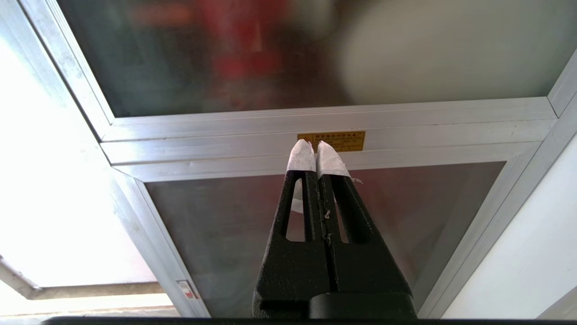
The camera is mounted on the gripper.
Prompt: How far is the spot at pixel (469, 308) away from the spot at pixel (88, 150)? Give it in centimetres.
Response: 81 centimetres

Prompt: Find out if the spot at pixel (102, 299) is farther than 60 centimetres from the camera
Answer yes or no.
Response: Yes

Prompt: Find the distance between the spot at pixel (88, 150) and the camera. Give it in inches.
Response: 15 inches

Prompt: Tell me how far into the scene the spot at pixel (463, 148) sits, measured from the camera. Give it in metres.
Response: 0.40 metres

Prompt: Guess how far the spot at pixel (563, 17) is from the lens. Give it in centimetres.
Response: 31 centimetres

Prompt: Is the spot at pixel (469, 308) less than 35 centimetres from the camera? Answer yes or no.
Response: No

